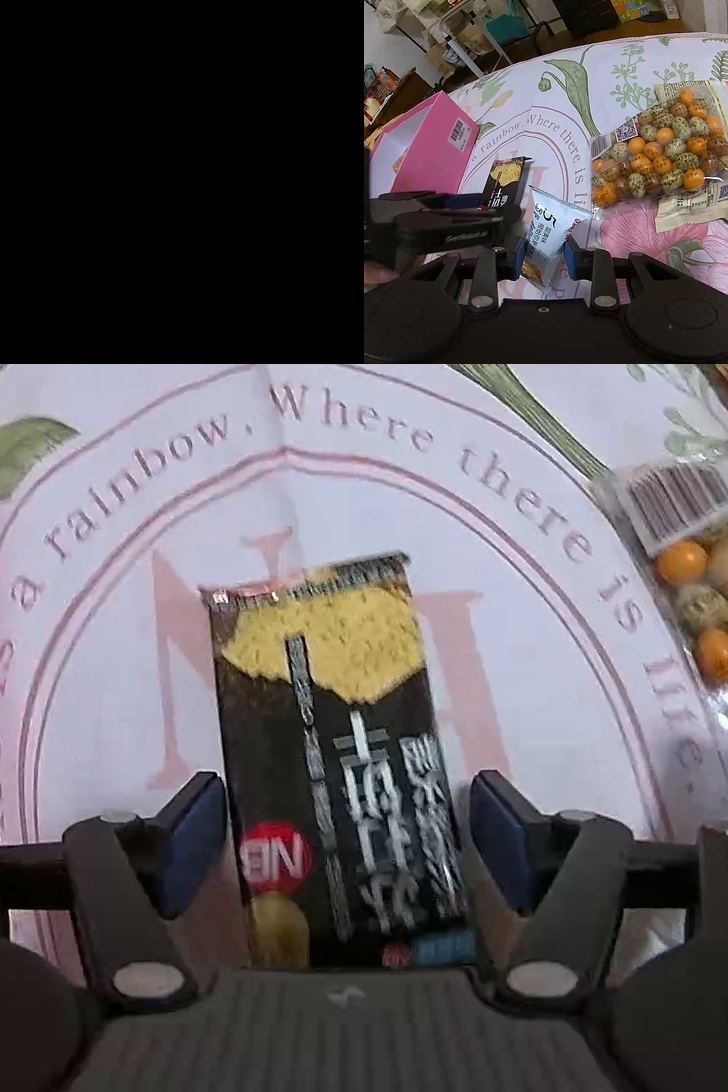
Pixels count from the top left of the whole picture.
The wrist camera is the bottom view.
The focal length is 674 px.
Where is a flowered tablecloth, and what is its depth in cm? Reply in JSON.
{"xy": [351, 372], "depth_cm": 23.2}
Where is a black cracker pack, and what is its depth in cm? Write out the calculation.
Position in the image: (334, 740)
Edge pixels: (230, 790), (441, 755)
Apparent size = √((441 - 230)² + (790 - 755)²) = 214 px
Actual size ≈ 4.7 cm
Distance = focal length × actual size / apparent size = 674 × 4.7 / 214 = 14.8 cm
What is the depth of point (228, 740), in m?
0.15
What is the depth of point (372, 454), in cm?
21.5
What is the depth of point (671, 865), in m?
0.09
